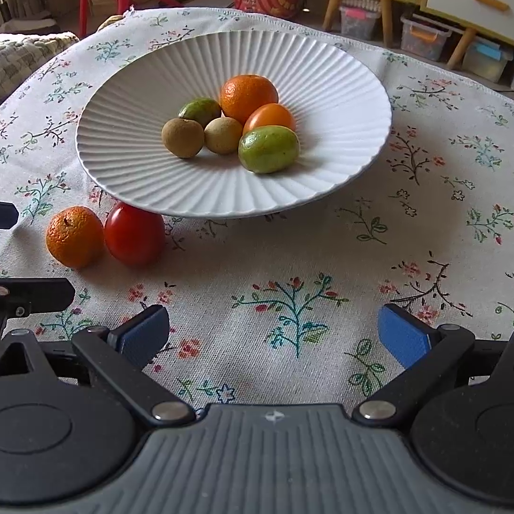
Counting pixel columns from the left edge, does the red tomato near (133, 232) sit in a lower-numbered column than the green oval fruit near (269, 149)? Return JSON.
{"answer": "yes"}

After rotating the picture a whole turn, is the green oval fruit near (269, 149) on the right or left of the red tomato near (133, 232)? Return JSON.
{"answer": "right"}

